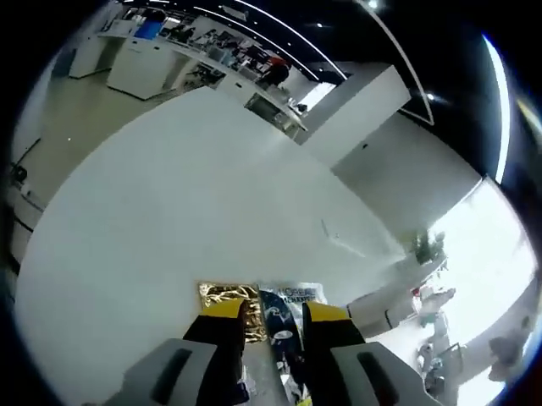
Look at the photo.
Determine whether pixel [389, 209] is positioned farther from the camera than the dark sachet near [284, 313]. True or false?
true
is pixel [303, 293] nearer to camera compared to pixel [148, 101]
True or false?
true
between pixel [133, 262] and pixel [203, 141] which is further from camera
pixel [203, 141]
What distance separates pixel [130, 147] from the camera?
roughly 185 mm
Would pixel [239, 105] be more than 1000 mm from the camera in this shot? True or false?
false
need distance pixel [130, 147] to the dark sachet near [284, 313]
roughly 314 mm
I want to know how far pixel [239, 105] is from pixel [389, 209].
roughly 2518 mm
